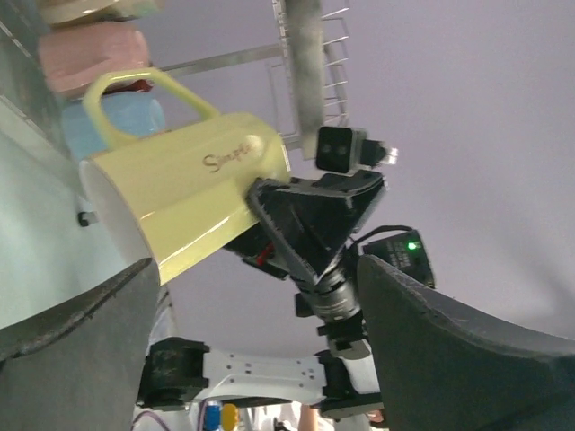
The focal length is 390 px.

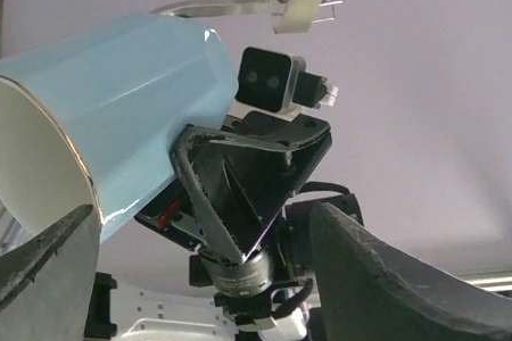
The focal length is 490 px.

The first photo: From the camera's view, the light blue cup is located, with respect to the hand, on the left.
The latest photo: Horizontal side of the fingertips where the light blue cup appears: left
